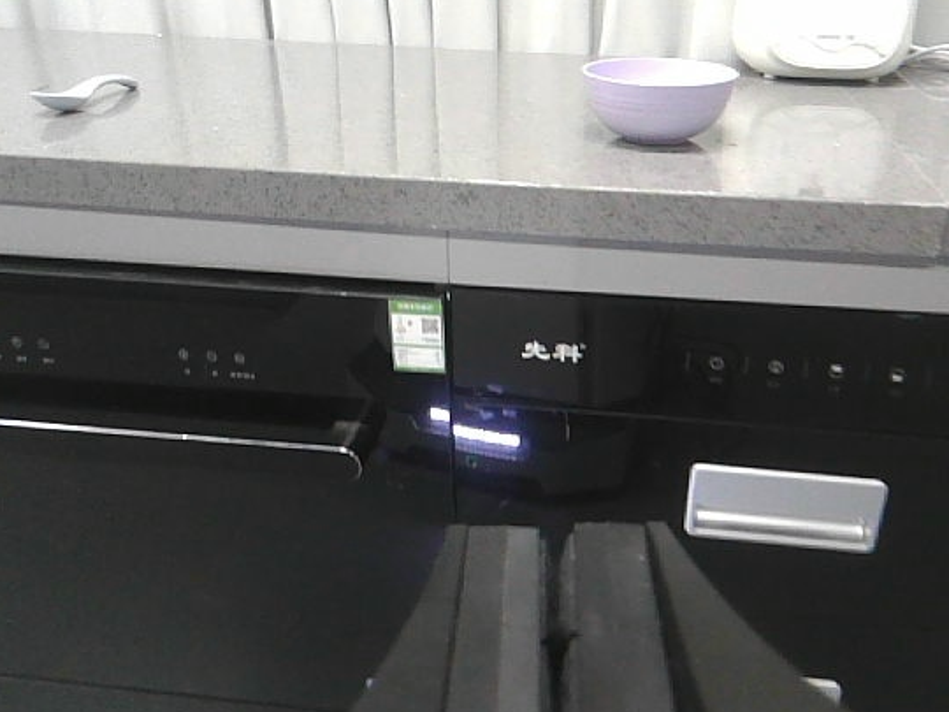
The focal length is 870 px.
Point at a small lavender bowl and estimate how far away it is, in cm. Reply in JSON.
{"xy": [659, 99], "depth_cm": 70.7}
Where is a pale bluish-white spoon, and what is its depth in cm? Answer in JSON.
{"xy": [85, 92], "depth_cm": 82.7}
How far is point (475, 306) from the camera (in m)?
0.708
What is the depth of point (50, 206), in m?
0.710
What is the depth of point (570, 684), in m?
0.085
